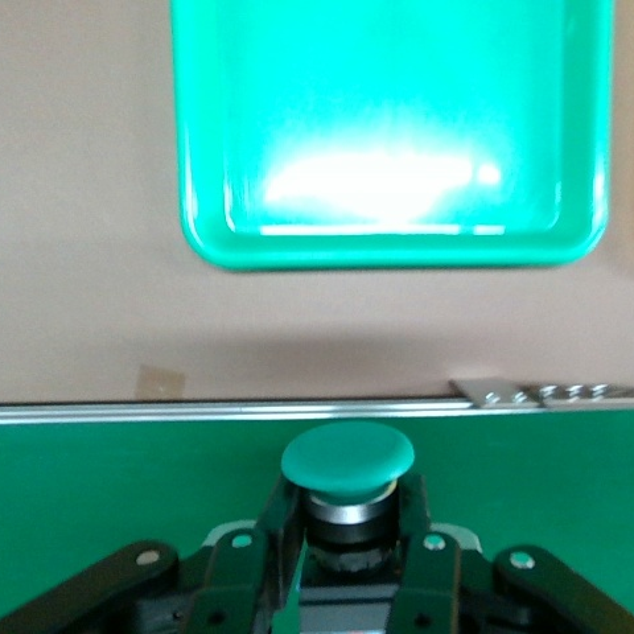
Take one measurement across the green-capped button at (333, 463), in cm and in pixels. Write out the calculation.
Physical span: about 3.8 cm
Edges: (281, 467), (412, 458)
Span in the image = sqrt((412 - 281)^2 + (467 - 458)^2) = 131 px
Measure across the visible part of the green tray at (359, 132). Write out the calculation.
Physical span: about 25.1 cm
Edges: (178, 134), (608, 134)
Span in the image = 608 - 178 = 430 px
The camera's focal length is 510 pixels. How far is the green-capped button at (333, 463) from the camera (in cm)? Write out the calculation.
Depth = focal length * physical span / span in the image = 510 * 3.8 / 131 = 14.8 cm
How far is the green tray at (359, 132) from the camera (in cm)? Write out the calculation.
Depth = focal length * physical span / span in the image = 510 * 25.1 / 430 = 29.8 cm
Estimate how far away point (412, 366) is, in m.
0.336
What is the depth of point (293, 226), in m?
0.320
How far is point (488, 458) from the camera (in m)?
0.272
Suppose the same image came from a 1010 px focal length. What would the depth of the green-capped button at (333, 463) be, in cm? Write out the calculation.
Depth = focal length * physical span / span in the image = 1010 * 3.8 / 131 = 29.3 cm
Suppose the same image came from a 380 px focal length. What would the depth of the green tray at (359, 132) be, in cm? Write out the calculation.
Depth = focal length * physical span / span in the image = 380 * 25.1 / 430 = 22.2 cm
